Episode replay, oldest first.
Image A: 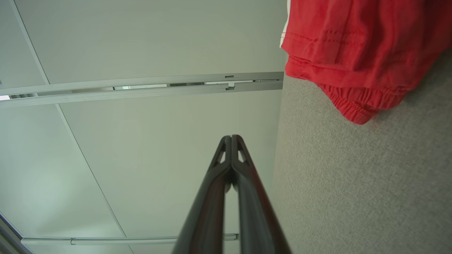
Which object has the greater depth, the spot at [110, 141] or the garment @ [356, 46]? the spot at [110, 141]
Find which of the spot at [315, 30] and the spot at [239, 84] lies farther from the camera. the spot at [239, 84]
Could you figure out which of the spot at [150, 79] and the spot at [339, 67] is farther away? the spot at [150, 79]
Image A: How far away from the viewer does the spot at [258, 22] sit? 22.4 inches
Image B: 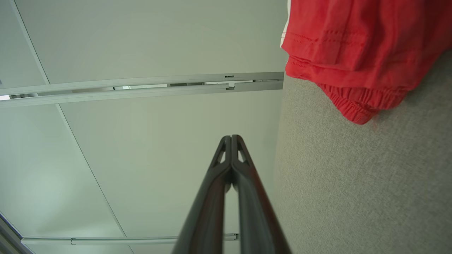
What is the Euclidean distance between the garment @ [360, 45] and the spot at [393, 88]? 1.7 inches
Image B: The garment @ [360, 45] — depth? 4.1 inches
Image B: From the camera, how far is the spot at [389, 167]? 5.9 inches
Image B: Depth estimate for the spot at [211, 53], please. 23.7 inches
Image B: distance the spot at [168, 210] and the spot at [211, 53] 33.0 inches
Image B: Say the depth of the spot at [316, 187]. 10.7 inches
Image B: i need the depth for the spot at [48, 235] 41.3 inches
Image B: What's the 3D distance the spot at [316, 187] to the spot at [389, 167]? 5.4 inches
